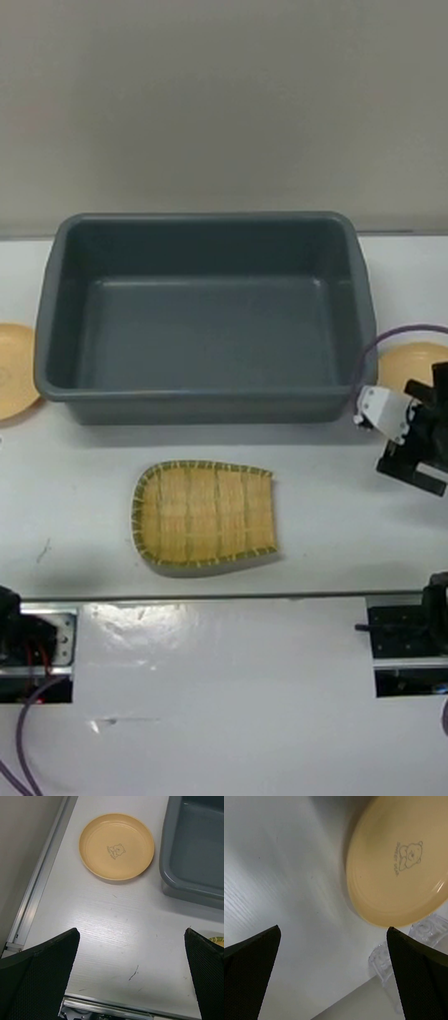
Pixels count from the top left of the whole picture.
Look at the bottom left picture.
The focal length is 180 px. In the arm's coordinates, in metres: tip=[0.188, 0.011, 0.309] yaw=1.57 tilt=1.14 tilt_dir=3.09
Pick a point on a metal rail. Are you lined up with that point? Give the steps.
Metal rail: at (40, 875)
Going straight down, the gripper lands at: (121, 948)
Offset right in the image ~ -0.211 m
Offset up in the image ~ 0.179 m
Image right, in the arm's axes = (cos(yaw), sin(yaw)) = (cos(1.57), sin(1.57)) = (0.001, 1.000)
Image up, in the arm's axes = (-sin(yaw), cos(yaw)) = (-1.000, 0.001)
Move = offset right * image right + offset up * image up = -0.211 * (0.001, 1.000) + 0.179 * (-1.000, 0.001) = (-0.179, -0.211) m
Target = tip + move = (0.188, 0.011) + (-0.179, -0.211) = (0.009, -0.200) m
Length of the move = sqrt((-0.179)**2 + (-0.211)**2) = 0.277 m
Lined up (within 0.02 m)? 0.277 >= 0.02, so no
